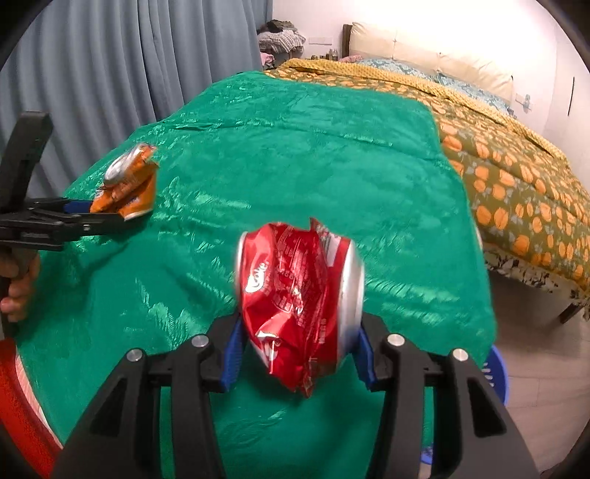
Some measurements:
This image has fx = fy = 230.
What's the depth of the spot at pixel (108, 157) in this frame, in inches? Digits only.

13.4

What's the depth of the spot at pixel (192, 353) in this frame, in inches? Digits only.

2.6

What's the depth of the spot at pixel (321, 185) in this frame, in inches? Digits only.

8.7

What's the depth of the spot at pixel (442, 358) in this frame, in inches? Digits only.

2.5

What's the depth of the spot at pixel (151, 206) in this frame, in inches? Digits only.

7.1

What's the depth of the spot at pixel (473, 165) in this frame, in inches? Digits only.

13.7

